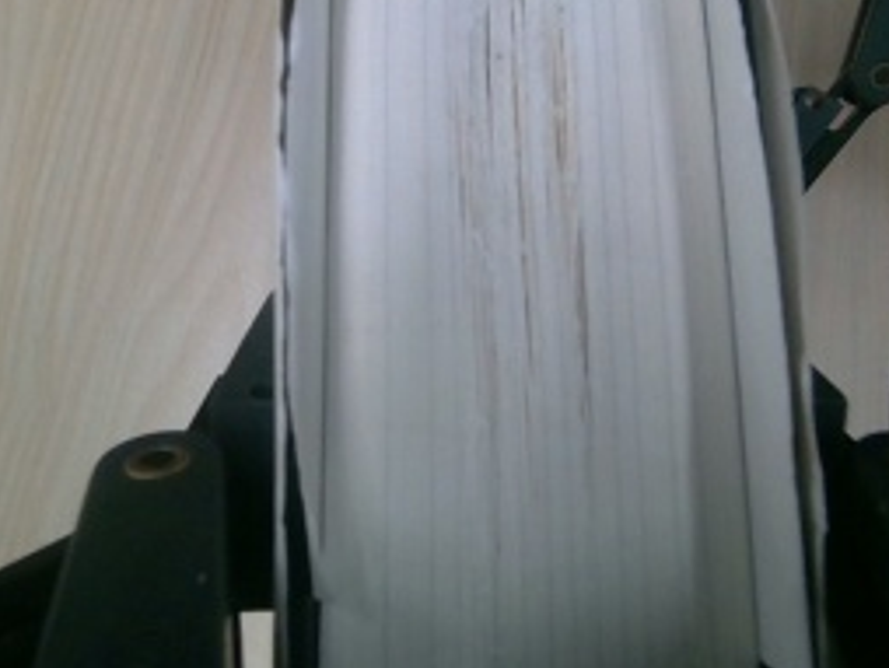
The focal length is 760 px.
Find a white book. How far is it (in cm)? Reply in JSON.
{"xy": [544, 386], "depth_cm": 6.7}
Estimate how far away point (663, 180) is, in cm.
7.0
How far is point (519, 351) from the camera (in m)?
0.068
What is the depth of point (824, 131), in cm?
14.6
